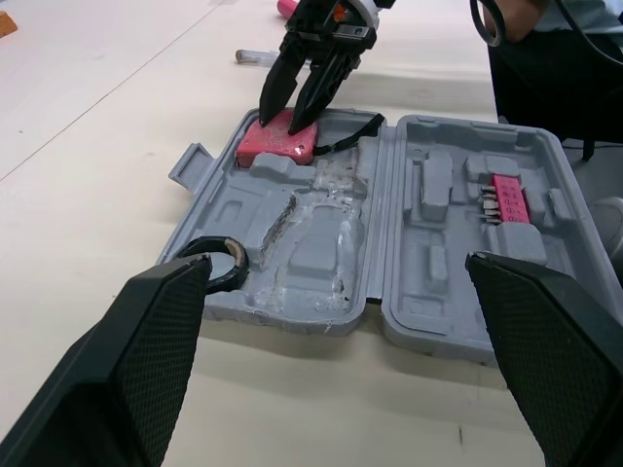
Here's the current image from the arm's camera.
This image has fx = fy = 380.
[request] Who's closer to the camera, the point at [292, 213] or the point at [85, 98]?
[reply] the point at [292, 213]
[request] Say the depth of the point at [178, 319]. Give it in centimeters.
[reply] approximately 7.9 cm
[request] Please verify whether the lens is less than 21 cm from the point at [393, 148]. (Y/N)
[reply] N
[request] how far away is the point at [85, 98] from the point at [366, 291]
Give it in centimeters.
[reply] approximately 38.1 cm
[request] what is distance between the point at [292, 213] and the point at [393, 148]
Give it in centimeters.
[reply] approximately 9.3 cm
